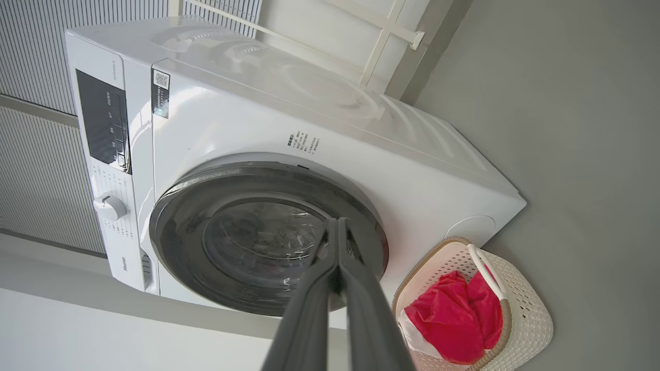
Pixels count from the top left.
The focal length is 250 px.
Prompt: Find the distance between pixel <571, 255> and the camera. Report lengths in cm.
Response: 43.1 centimetres

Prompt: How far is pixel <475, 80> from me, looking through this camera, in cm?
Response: 83.1 centimetres

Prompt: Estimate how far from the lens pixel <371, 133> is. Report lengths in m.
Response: 0.473 metres

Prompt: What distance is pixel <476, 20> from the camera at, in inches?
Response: 35.7 inches

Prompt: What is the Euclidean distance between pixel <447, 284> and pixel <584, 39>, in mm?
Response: 599 millimetres

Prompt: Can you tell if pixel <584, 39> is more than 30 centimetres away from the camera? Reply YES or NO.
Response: YES

